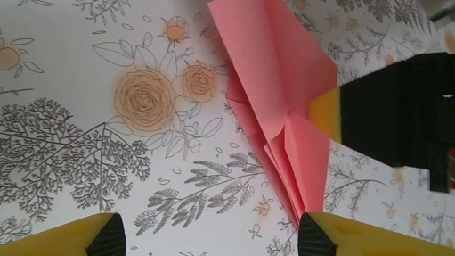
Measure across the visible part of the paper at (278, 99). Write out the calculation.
True size ≈ 8.2 cm
Opposite edges: (239, 120), (337, 69)
Size in pixels = √((337 - 239)² + (120 - 69)²) = 110 px
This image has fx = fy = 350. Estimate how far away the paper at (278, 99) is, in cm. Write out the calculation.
Distance = focal length × true size / size in pixels = 350 × 8.2 / 110 = 26.1 cm
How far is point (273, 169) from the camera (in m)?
0.252
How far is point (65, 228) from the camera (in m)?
0.080
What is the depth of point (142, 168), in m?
0.201
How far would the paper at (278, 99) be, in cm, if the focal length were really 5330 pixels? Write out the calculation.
Distance = focal length × true size / size in pixels = 5330 × 8.2 / 110 = 397.3 cm
